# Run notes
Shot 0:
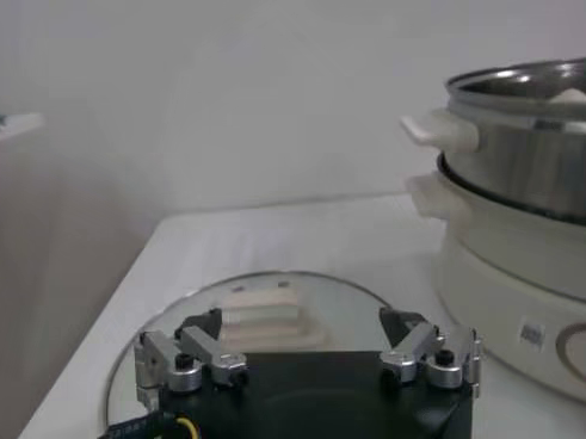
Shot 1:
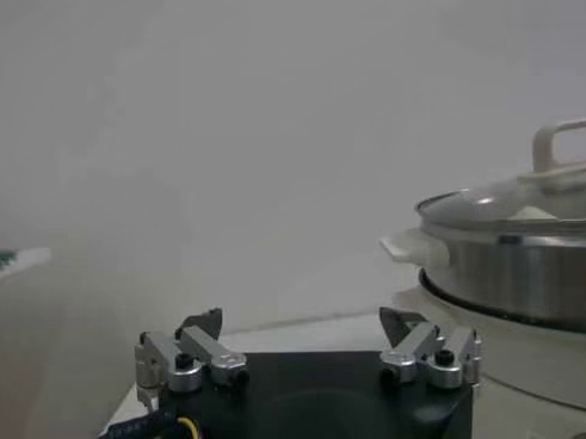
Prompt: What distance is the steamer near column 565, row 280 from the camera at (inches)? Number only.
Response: 9.7

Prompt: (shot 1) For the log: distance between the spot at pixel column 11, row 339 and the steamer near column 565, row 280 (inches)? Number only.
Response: 32.3

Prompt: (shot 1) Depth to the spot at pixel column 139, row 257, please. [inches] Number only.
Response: 26.6

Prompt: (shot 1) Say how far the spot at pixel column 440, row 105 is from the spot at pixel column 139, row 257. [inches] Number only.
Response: 22.9

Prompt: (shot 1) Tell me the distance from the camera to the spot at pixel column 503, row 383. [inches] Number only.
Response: 11.7

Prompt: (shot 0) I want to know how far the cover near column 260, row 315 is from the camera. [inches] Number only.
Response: 13.7

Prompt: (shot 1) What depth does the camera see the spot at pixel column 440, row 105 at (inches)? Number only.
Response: 26.6

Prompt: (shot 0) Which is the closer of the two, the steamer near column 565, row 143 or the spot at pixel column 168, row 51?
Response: steamer near column 565, row 143

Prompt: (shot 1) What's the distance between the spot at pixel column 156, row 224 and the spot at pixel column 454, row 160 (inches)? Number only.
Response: 20.8

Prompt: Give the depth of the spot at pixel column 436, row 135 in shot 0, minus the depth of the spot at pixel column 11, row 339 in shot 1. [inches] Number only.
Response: -14.9

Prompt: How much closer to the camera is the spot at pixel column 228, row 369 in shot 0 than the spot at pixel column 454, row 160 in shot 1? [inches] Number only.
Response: 21.2

